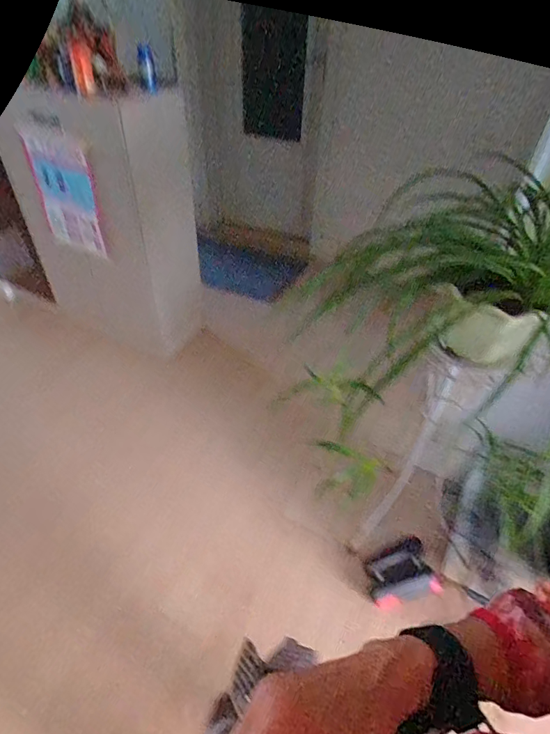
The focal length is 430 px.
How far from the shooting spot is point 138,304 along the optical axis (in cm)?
175.7

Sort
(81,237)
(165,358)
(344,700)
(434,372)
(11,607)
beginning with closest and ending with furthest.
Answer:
(344,700)
(434,372)
(11,607)
(81,237)
(165,358)

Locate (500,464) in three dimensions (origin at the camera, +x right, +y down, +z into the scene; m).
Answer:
(0.489, 0.212, 0.932)

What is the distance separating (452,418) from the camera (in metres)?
0.96

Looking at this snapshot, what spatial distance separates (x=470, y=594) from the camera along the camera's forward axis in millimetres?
1184

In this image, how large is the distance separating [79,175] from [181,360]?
808 millimetres

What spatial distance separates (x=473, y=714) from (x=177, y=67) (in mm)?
1556

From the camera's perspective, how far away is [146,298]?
1716 mm

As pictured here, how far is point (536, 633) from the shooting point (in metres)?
0.31

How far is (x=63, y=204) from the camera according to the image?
5.139 ft

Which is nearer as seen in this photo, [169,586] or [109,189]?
[169,586]

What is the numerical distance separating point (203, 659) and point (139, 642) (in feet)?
0.60

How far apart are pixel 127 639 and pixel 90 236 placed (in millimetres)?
1333

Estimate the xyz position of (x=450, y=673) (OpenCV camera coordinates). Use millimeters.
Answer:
(121, 211, 296)

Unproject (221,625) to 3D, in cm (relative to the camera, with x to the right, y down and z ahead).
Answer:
(-15.2, 72.9, 121.1)

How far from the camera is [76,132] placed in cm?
135.3

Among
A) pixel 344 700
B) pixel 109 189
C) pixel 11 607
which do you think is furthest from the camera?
pixel 109 189

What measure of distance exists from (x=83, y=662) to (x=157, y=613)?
213 millimetres

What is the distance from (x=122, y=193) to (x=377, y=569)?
143.7 centimetres

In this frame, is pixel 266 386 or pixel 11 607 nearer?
pixel 11 607

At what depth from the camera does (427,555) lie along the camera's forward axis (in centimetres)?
125.8

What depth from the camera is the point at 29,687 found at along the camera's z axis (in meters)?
1.10

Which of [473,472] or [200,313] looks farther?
[200,313]
